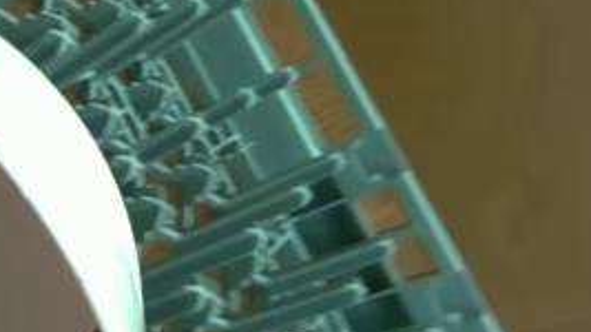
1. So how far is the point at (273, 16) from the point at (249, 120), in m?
0.067
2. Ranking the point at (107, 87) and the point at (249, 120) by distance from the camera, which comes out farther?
point at (249, 120)
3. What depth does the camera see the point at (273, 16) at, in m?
0.450
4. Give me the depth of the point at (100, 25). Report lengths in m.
0.375
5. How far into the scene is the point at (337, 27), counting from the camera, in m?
0.655
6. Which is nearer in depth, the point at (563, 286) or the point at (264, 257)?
point at (264, 257)
